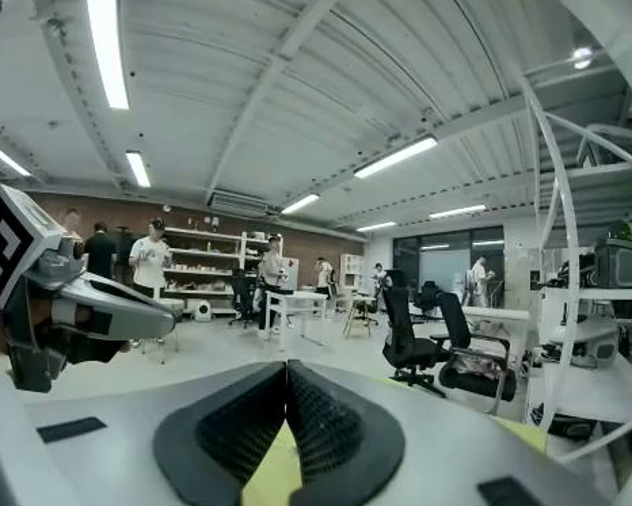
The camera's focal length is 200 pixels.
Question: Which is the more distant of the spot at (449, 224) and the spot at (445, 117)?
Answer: The spot at (449, 224).

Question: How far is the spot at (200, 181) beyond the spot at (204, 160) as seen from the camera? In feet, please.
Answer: Around 2.1ft.

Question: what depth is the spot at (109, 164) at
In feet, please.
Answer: Around 7.8ft.

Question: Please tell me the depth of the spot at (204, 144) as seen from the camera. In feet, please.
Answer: Around 8.3ft.

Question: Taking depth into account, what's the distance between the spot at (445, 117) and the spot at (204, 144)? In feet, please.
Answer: Around 10.4ft.

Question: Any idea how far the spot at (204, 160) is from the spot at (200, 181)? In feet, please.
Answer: Around 2.6ft.

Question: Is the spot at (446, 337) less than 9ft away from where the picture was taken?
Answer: Yes.

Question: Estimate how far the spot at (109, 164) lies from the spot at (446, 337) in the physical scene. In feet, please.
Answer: Around 17.1ft.

